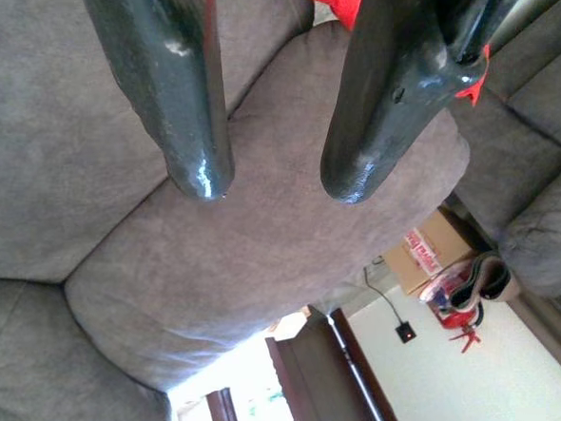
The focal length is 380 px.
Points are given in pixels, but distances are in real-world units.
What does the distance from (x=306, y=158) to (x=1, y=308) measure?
0.421 m

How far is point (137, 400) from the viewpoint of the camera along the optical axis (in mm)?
553

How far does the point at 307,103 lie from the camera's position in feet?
1.184

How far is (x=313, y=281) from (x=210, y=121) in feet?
1.408

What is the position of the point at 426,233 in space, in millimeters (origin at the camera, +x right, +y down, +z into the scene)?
(446, 71, 1154)

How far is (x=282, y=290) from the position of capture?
1.557ft

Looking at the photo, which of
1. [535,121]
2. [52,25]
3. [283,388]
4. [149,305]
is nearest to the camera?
[52,25]

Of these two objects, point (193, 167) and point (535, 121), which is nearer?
point (193, 167)

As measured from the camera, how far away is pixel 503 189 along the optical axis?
2.921 ft

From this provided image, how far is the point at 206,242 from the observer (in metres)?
0.431

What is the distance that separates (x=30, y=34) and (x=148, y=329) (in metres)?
0.375

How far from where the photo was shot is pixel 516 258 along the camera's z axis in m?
0.854

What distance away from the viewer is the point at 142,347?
1.730 ft

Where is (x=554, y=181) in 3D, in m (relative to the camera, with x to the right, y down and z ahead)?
(0.599, -0.064, 0.823)

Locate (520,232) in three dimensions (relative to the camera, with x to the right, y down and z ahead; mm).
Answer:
(530, 49, 832)

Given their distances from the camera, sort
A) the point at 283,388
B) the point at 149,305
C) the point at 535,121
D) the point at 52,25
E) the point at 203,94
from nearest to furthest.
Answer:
the point at 203,94
the point at 52,25
the point at 149,305
the point at 535,121
the point at 283,388

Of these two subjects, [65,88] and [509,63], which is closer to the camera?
[65,88]

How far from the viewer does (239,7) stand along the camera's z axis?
1.104 feet

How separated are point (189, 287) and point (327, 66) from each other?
30.0 cm

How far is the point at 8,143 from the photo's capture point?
329 millimetres

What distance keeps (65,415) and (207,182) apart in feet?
1.734

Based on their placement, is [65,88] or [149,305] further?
[149,305]

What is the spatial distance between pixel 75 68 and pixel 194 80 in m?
0.310
